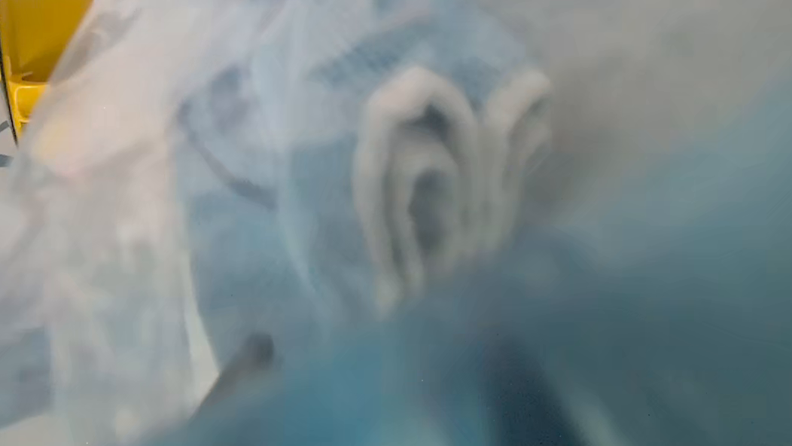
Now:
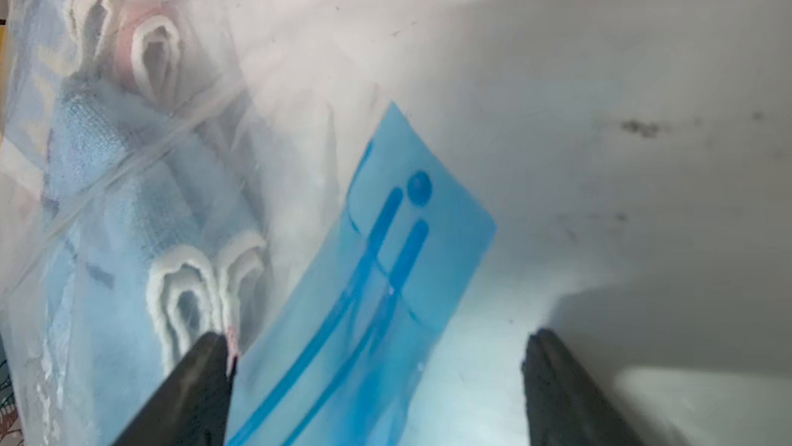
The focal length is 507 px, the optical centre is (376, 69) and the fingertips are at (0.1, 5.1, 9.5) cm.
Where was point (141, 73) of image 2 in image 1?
out of view
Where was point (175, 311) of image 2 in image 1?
[407, 217]
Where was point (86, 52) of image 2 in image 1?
out of view
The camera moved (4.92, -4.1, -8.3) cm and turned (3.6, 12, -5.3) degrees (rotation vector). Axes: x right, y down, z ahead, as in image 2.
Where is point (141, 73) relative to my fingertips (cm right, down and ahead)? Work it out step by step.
Same point in image 1: out of view, so can't triangulate
Estimated depth ≈ 20.1 cm
Right of the camera = (x − centre x) × depth / focal length = (141 − 376) × 20.1 / 507 = -9.3 cm
Down from the camera = (y − centre y) × depth / focal length = (73 − 69) × 20.1 / 507 = 0.2 cm
Offset = (right, down, depth) − fingertips = (-9.3, 0.2, 20.1) − (0.1, 5.1, 9.5) = (-9.4, -4.9, 10.6) cm
Would the fingertips close on that exact spot? no
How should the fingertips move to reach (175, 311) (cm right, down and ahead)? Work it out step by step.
Same point in image 1: (407, 217)
Lens distortion: small
Corrected for the turn = (407, 217) rotated by (-3.6, -12, 5.3) degrees = (284, 252)
Disparity in x = 284 − 175 = 109 px
Pixels from centre = 284 − 376 = -92 px
Depth = (focal length × move right − pixels from centre × move ahead) / disparity = (507 × 4.92 − (-92) × (-8.3)) / 109 = (2494.44 − 763.6) / 109 = 1730.84 / 109 = 15.9 cm
Right of the camera ≈ -6.3 cm
Down from the camera ≈ 7.1 cm
Offset = (right, down, depth) − fingertips = (-6.3, 7.1, 15.9) − (0.1, 5.1, 9.5) = (-6.4, 2.0, 6.4) cm
Would the fingertips close on that exact spot? no
